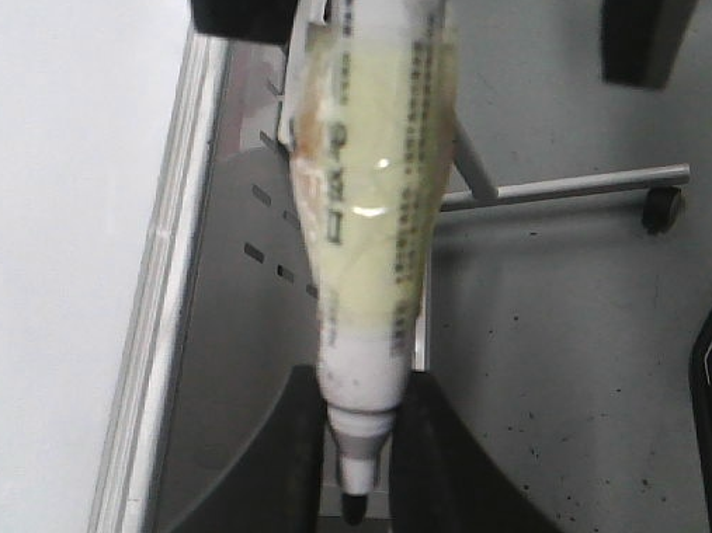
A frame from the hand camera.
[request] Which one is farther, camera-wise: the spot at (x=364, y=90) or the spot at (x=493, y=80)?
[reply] the spot at (x=493, y=80)
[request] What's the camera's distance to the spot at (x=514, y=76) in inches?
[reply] approx. 49.5 in
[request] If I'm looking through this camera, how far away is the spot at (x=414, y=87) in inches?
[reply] approx. 3.8 in
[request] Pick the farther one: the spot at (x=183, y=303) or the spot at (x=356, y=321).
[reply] the spot at (x=183, y=303)
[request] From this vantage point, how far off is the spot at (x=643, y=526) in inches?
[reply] approx. 36.8 in
